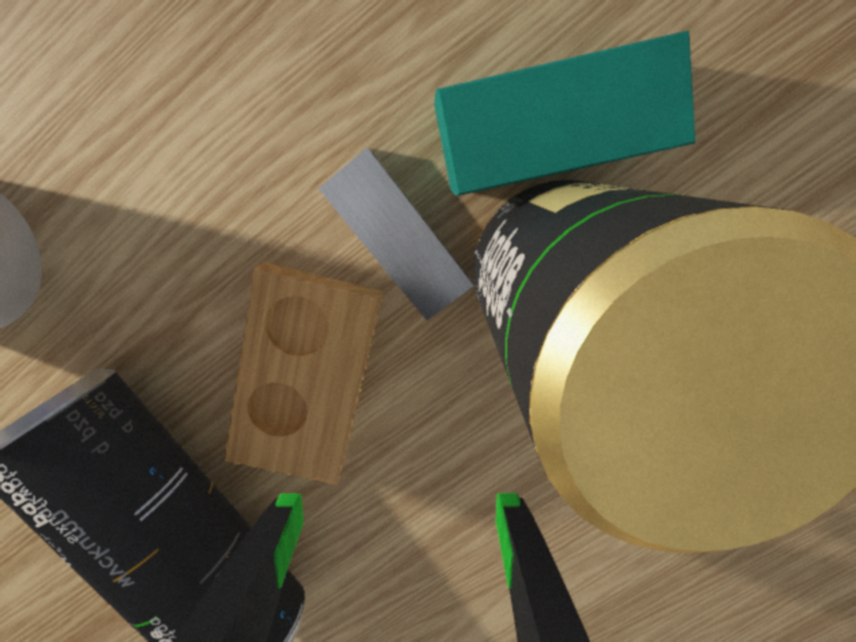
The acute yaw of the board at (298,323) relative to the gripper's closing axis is 75°.
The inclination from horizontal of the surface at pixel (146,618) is 7°.
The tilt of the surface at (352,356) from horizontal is 0°.
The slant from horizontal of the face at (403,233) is 0°.
